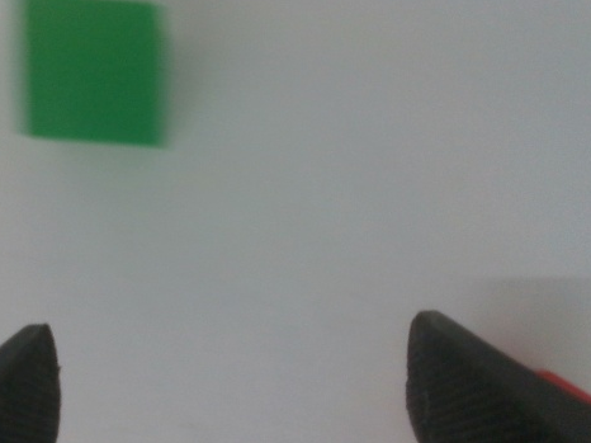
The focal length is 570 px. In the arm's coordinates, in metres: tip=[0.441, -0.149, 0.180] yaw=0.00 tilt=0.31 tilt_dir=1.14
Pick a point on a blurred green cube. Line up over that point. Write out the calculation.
Blurred green cube: at (94, 69)
Where the gripper would land: (187, 258)
Offset right in the image ≈ -0.034 m
Offset up in the image ≈ 0.077 m
Image right, in the arm's axes = (cos(yaw), sin(yaw)) = (cos(0.00), sin(0.00)) = (1.000, 0.000)
Image up, in the arm's axes = (-sin(yaw), cos(yaw)) = (0.000, 1.000)
Move = offset right × image right + offset up × image up = -0.034 × (1.000, 0.000) + 0.077 × (0.000, 1.000) = (-0.034, 0.077) m
New position = tip + move = (0.441, -0.149) + (-0.034, 0.077) = (0.407, -0.072) m
Distance to move = √((-0.034)² + 0.077²) = 0.084 m
Lined up already (within 0.02 m)? 0.084 ≥ 0.02, so no
